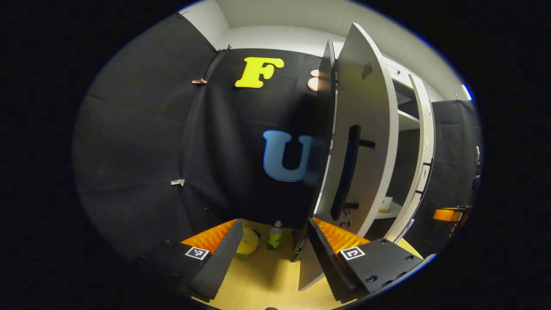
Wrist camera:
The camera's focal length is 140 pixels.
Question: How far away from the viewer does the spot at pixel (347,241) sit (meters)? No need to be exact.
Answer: 0.08 m

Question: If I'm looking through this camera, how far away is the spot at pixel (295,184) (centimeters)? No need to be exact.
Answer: 76 cm

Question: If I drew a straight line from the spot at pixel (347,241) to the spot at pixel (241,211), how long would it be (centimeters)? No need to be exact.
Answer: 81 cm

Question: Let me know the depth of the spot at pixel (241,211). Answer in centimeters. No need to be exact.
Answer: 78 cm

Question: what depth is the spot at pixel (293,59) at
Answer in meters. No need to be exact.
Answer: 0.73 m

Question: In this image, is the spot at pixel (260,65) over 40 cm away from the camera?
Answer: yes

